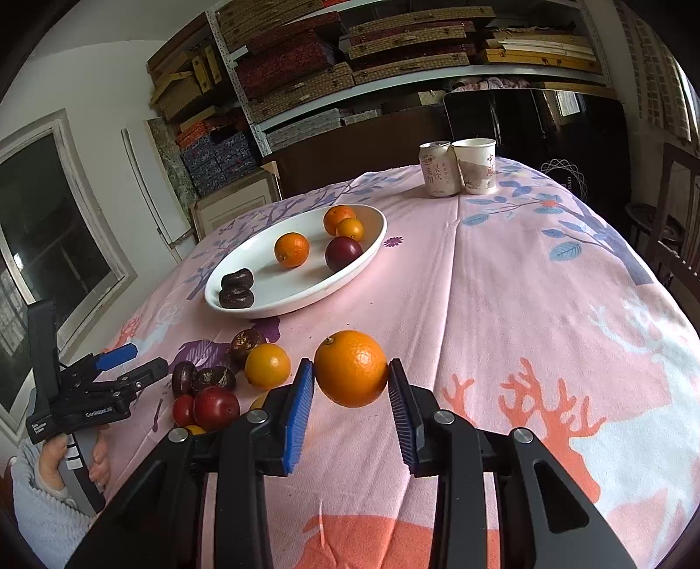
the white plate at (245,258) to the counter at (502,307) dist: 367 mm
closer to camera (point (504,380) vs the white plate at (245,258)): point (504,380)
farthest of the counter at (502,307) and point (209,139): point (209,139)
closer one (the orange at (351,368), point (554,242)): the orange at (351,368)
point (183,416) depth from viewpoint: 177 mm
